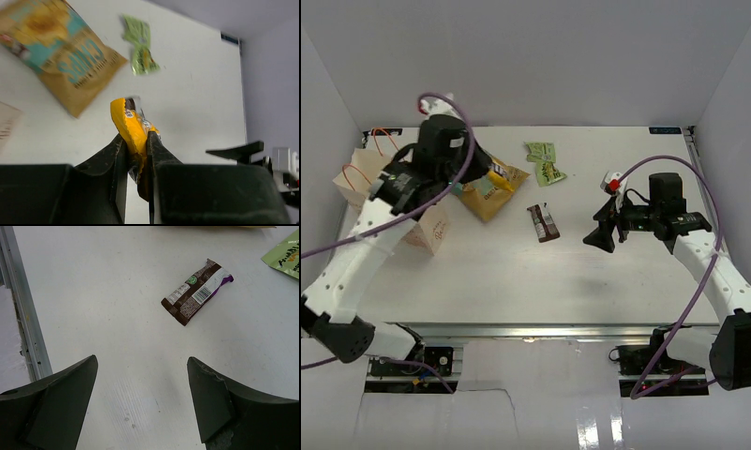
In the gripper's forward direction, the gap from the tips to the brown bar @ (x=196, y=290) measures 0.185 metres.
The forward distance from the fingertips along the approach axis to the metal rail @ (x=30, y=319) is 0.192 metres.
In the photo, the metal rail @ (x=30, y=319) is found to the left of the gripper.
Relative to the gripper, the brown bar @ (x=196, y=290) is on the right.
